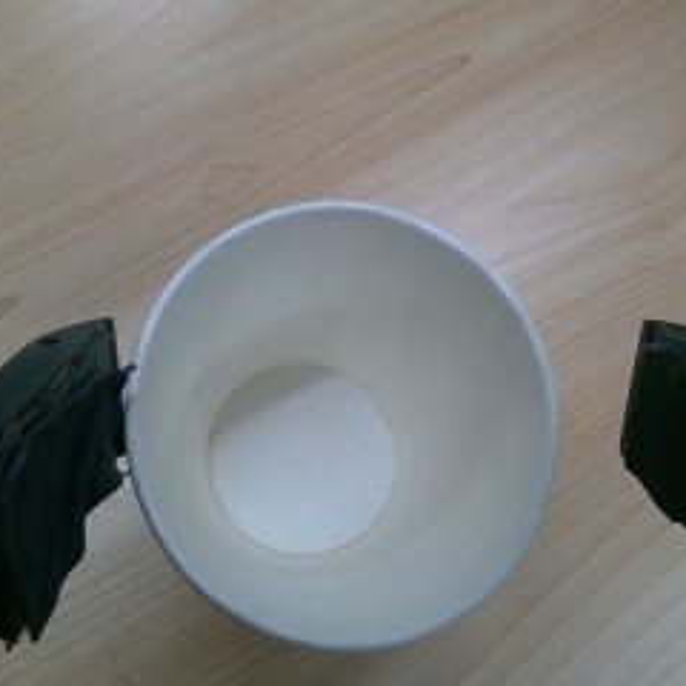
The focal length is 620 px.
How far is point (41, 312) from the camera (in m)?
0.182
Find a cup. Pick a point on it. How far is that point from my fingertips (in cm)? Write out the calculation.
Where the fingertips would meet: pixel (367, 378), depth ≈ 11.2 cm
Cup: pixel (344, 441), depth ≈ 17.6 cm
Ahead = object depth − fingertip depth = 17.6 − 11.2 = 6.4 cm
Right of the fingertips ≈ 0.0 cm
Down from the fingertips ≈ 2.2 cm
Total distance = √(ahead² + right² + down²) = √(6.4² + 0.0² + 2.2²) = 6.8 cm
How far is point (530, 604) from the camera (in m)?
0.170
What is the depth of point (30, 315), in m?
0.181
